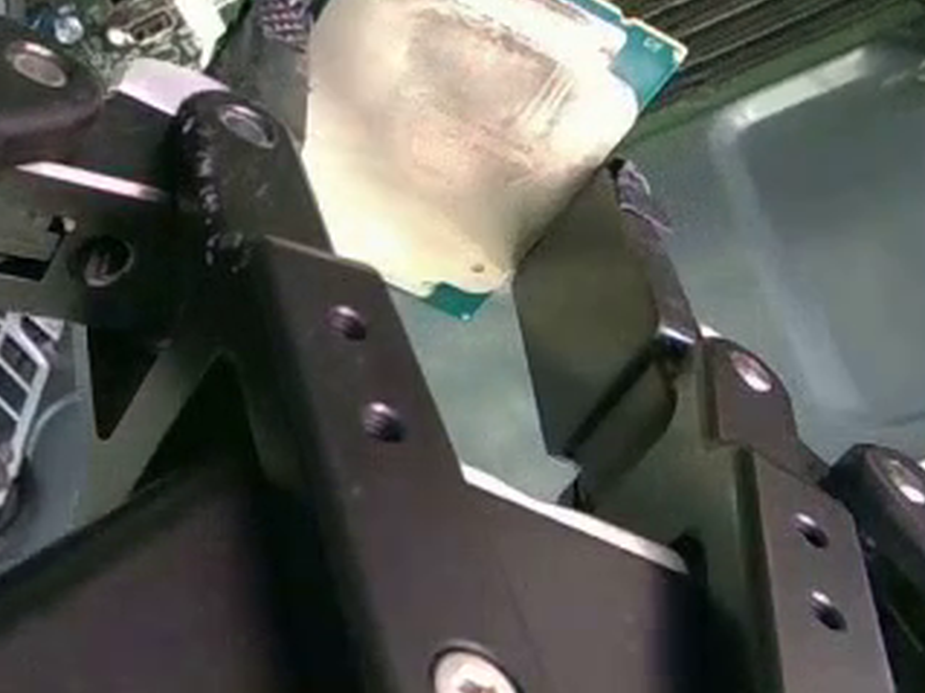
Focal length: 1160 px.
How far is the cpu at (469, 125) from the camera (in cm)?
15.5
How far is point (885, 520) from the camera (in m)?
0.106
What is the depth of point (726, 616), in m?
0.084
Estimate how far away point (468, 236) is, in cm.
15.7
